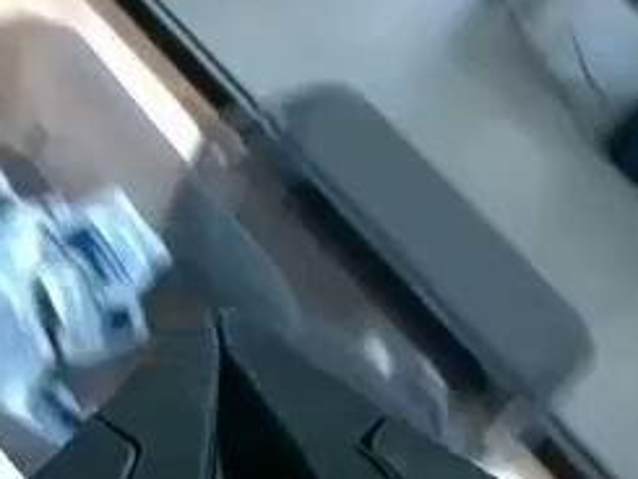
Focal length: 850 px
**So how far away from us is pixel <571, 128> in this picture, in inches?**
About 108.9 inches.

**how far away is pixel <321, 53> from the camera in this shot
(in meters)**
About 2.357 meters.

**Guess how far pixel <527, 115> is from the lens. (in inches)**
About 106.1 inches.

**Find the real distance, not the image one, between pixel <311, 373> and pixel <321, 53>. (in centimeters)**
About 233.0 centimeters.

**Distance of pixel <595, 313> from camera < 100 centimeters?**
Nope.

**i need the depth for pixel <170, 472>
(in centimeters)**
About 6.5 centimeters.

